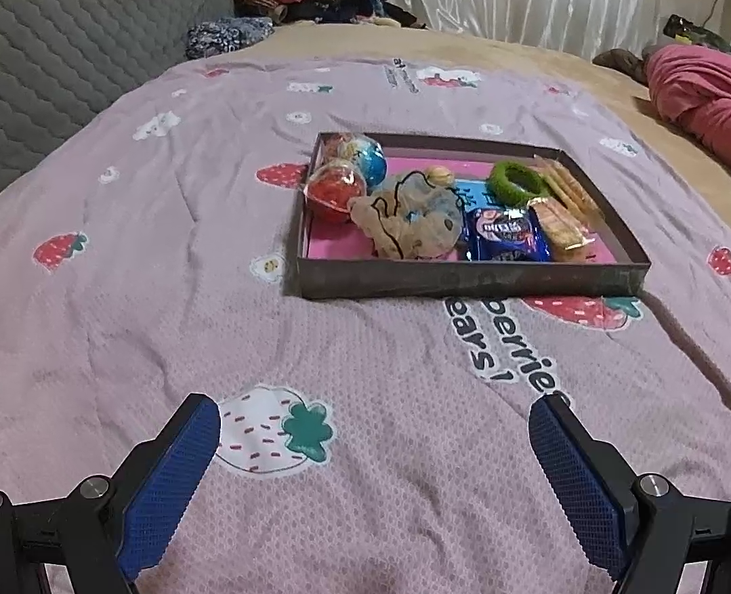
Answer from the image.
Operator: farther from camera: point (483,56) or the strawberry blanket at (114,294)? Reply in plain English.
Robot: Of point (483,56) and the strawberry blanket at (114,294), the more remote from the camera is point (483,56).
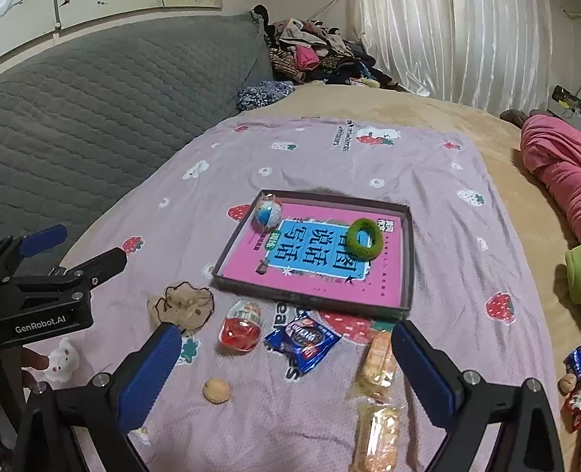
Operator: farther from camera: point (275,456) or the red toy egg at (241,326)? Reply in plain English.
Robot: Of point (275,456) and the red toy egg at (241,326), the more remote from the camera is the red toy egg at (241,326).
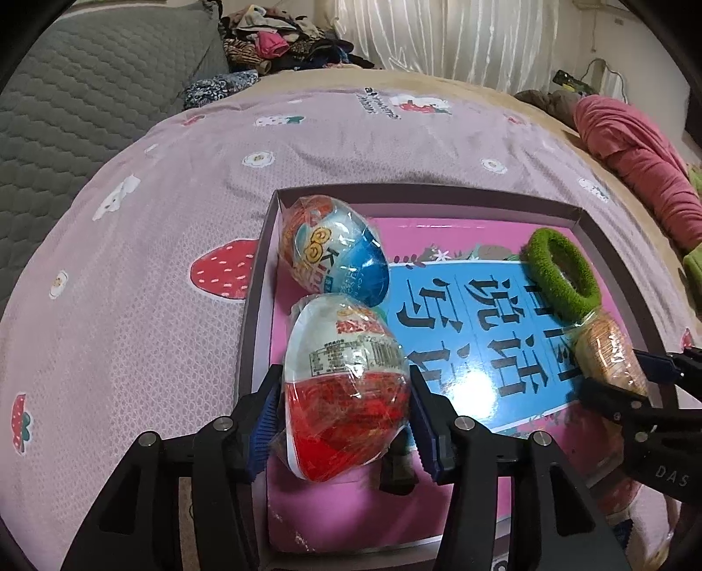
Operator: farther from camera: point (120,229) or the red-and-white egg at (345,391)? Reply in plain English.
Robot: Of point (120,229) and the red-and-white egg at (345,391), the more remote from the camera is point (120,229).
